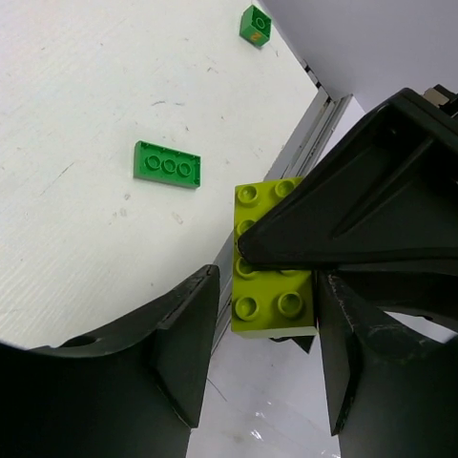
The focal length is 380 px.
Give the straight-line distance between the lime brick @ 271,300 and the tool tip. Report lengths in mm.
14
